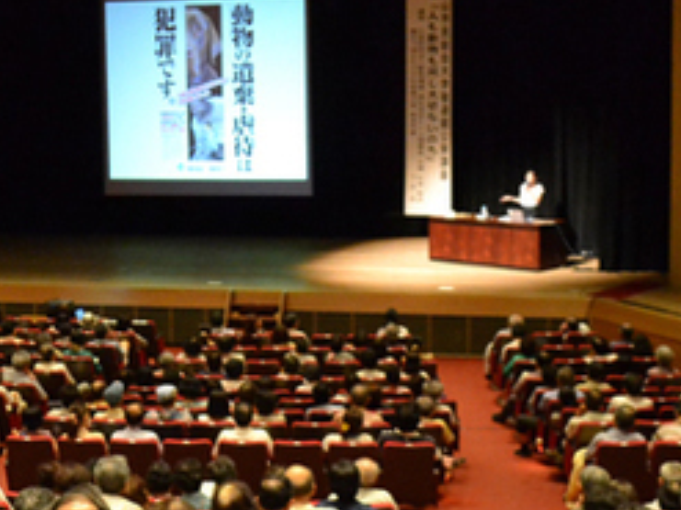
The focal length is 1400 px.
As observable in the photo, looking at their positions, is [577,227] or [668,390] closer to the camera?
[668,390]

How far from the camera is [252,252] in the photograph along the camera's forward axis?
19.7 meters

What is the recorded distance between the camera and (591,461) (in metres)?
8.32

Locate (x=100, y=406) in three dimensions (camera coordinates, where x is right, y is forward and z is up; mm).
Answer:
(-1740, 10054, -1103)

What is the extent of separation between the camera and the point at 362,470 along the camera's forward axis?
301 inches

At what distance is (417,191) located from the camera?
1960cm

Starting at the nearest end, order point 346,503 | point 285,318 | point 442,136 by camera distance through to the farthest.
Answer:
point 346,503 → point 285,318 → point 442,136

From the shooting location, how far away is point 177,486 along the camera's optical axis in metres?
6.53

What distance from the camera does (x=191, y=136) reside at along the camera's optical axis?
65.4ft

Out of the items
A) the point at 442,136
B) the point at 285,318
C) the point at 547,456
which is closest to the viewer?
the point at 547,456

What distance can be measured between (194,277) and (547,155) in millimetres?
4878

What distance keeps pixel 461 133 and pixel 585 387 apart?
951 cm

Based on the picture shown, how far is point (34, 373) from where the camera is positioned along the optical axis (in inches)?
452

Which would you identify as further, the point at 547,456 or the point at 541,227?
the point at 541,227

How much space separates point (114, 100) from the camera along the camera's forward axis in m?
20.3

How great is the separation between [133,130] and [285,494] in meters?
14.9

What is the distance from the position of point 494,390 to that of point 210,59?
7855mm

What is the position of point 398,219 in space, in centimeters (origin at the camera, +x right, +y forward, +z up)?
(83, 2081, 53)

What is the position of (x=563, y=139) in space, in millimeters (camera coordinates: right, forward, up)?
(2822, 18303, 1481)

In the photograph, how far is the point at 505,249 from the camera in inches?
690

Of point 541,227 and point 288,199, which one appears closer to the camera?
point 541,227

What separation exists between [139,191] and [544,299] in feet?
23.3

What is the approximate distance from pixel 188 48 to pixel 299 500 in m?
14.2
